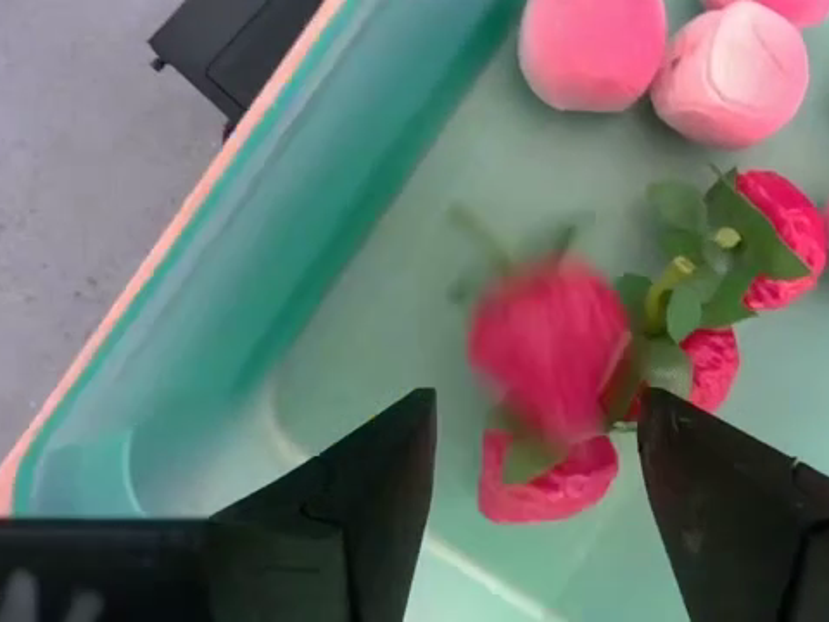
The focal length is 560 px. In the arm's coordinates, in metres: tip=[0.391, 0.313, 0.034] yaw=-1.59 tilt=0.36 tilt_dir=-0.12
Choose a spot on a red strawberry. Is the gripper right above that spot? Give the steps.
Red strawberry: pixel (548, 346)
Going straight down, the gripper lands at: (542, 414)
Offset right in the image ≈ 0.001 m
Offset up in the image ≈ 0.013 m
Image right, in the arm's axes = (cos(yaw), sin(yaw)) = (cos(-1.59), sin(-1.59)) = (-0.019, -1.000)
Image up, in the arm's axes = (-sin(yaw), cos(yaw)) = (1.000, -0.019)
Move = offset right · image right + offset up · image up = 0.001 · (-0.019, -1.000) + 0.013 · (1.000, -0.019) = (0.013, -0.001) m
Target = tip + move = (0.391, 0.313) + (0.013, -0.001) = (0.404, 0.312) m
Length of the move = √(0.013² + (-0.001)²) = 0.013 m
Lined up (within 0.02 m)? 0.013 < 0.02, so yes
